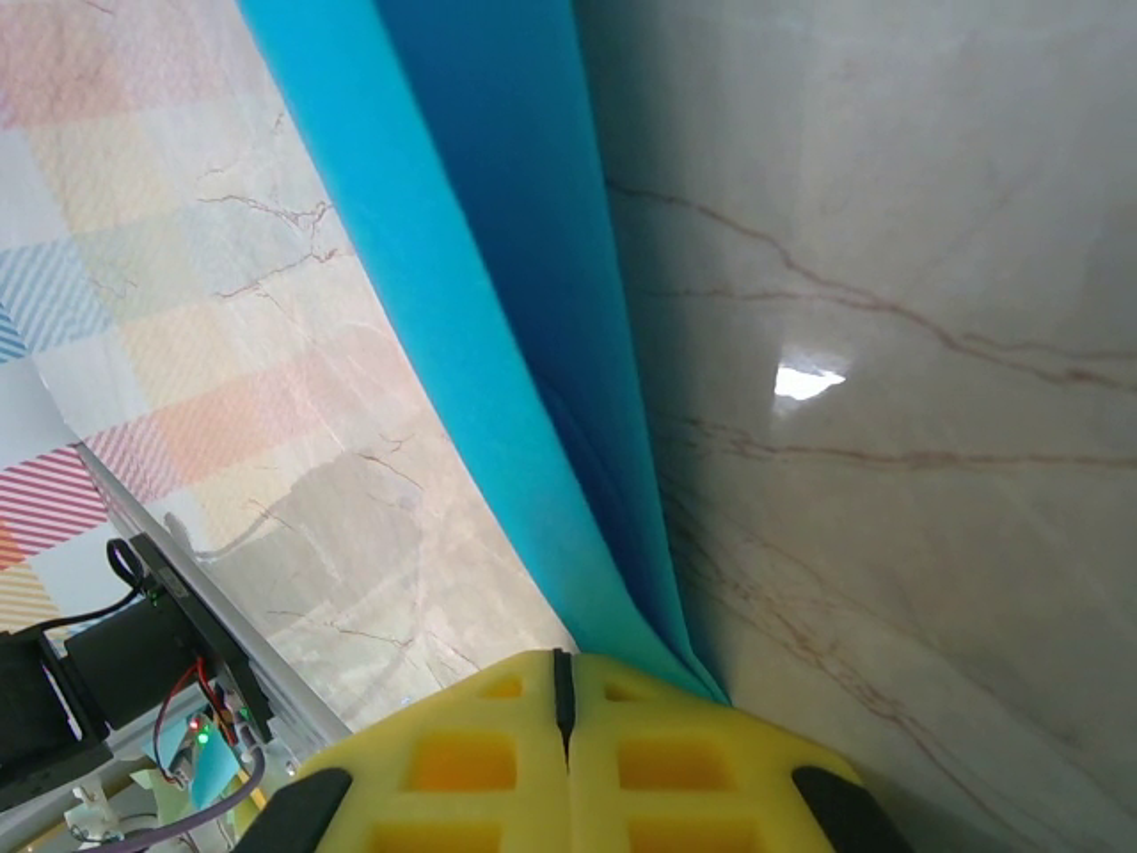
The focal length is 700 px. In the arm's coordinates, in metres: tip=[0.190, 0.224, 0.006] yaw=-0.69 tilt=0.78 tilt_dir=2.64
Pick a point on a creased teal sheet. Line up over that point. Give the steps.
Creased teal sheet: at (445, 116)
Spot straight below the gripper: (588, 677)
Gap right in the picture ~ -0.005 m
Gap up in the picture ~ 0.071 m
Picture right, in the arm's axes = (cos(yaw), sin(yaw)) = (cos(-0.69), sin(-0.69)) = (0.771, -0.637)
Picture up, in the arm's axes = (-sin(yaw), cos(yaw)) = (0.637, 0.771)
Move = gap right * picture right + gap up * picture up = -0.005 * (0.771, -0.637) + 0.071 * (0.637, 0.771) = (0.041, 0.058) m
New position = tip + move = (0.190, 0.224) + (0.041, 0.058) = (0.231, 0.282) m
Length of the move = sqrt(0.041**2 + 0.058**2) = 0.071 m
Lined up to begin with (within 0.02 m)? 0.071 >= 0.02, so no
